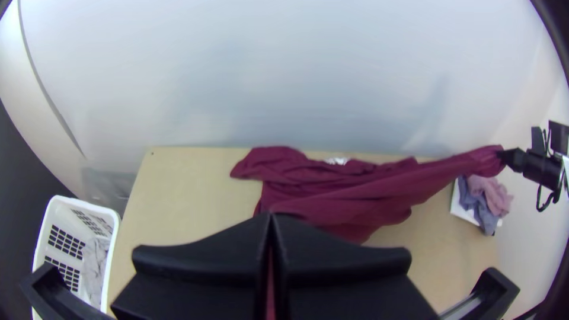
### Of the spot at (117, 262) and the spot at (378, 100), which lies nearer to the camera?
the spot at (117, 262)

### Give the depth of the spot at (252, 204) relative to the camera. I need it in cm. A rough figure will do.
~45 centimeters

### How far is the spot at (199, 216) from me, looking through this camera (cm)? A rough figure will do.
~43 centimeters

